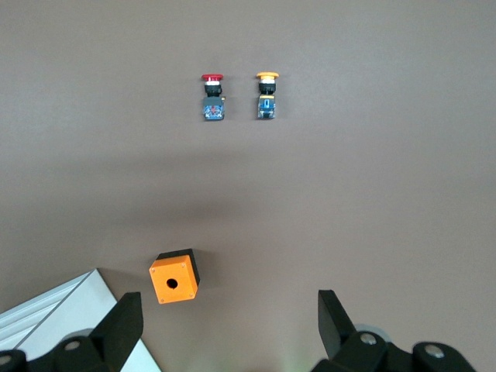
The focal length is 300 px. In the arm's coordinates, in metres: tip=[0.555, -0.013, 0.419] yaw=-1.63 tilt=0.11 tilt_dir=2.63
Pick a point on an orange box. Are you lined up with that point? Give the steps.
Orange box: pixel (174, 275)
Going straight down, the gripper lands at: (252, 171)
Error right in the image ≈ -0.146 m
Error up in the image ≈ -0.189 m
Image right, in the arm's axes = (cos(yaw), sin(yaw)) = (cos(-1.63), sin(-1.63)) = (-0.059, -0.998)
Image up, in the arm's axes = (-sin(yaw), cos(yaw)) = (0.998, -0.059)
Move = error right × image right + error up × image up = -0.146 × (-0.059, -0.998) + (-0.189) × (0.998, -0.059) = (-0.180, 0.157) m
Goal = tip + move = (0.555, -0.013) + (-0.180, 0.157) = (0.375, 0.144) m
Length of the move = √((-0.180)² + 0.157²) = 0.239 m
Lined up (within 0.02 m)? 0.239 ≥ 0.02, so no
